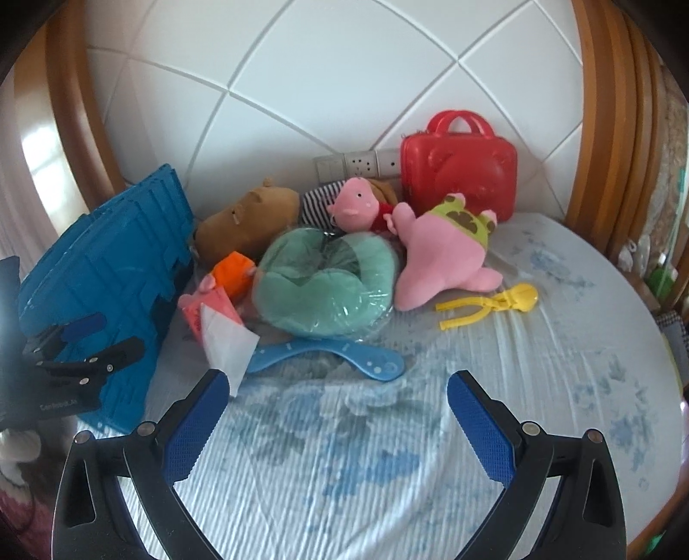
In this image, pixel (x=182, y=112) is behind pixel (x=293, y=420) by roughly 7 inches.
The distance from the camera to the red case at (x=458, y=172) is 20 inches.
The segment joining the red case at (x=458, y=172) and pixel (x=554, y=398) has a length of 19 inches.
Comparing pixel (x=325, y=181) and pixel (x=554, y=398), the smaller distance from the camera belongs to pixel (x=554, y=398).
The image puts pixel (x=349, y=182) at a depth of 20 inches.
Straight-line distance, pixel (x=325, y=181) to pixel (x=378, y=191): 7 inches.
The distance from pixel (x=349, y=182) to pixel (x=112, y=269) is 19 inches.
